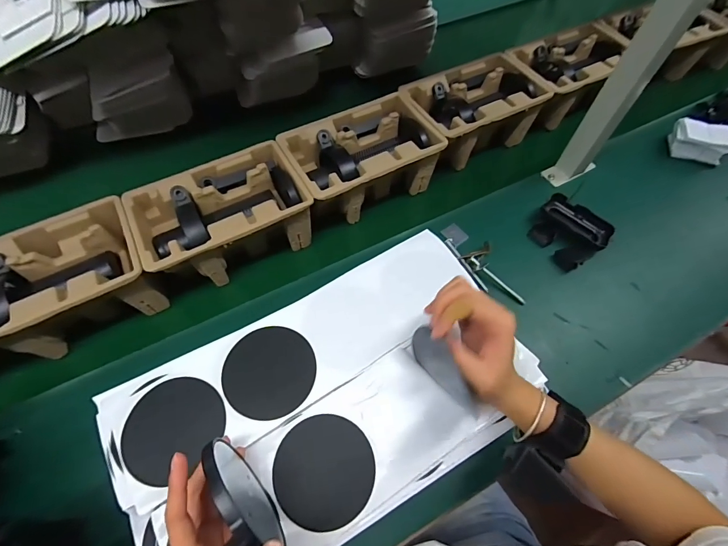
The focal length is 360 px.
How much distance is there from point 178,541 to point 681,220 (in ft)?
2.49

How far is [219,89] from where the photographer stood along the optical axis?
2.363 ft

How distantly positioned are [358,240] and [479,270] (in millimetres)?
215

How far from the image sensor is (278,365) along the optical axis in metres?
0.38

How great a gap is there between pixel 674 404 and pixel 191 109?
3.296ft

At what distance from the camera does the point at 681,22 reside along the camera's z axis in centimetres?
41.2

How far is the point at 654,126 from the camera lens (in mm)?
660

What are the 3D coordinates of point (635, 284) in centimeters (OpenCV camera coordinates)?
(39.5, 1.7, 52.4)

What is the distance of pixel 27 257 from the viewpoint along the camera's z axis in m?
0.45

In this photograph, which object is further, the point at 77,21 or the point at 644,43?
the point at 77,21

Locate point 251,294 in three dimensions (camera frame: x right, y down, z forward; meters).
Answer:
(-0.177, 0.034, 0.566)

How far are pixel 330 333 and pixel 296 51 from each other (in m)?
0.57

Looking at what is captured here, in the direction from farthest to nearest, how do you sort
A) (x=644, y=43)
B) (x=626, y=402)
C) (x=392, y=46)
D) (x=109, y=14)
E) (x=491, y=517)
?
(x=392, y=46) > (x=626, y=402) > (x=109, y=14) > (x=491, y=517) > (x=644, y=43)

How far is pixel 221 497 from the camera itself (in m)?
0.24

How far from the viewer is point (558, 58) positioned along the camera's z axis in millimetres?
656

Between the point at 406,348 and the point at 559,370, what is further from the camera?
the point at 559,370

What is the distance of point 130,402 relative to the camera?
0.36 metres

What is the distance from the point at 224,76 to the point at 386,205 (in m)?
0.42

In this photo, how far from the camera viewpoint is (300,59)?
2.235 feet

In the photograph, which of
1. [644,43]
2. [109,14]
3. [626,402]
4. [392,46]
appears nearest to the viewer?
[644,43]

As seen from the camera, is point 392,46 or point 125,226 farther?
point 392,46

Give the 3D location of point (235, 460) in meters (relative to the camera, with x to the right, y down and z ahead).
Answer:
(-0.117, 0.171, 0.327)

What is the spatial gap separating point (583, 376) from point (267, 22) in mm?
755
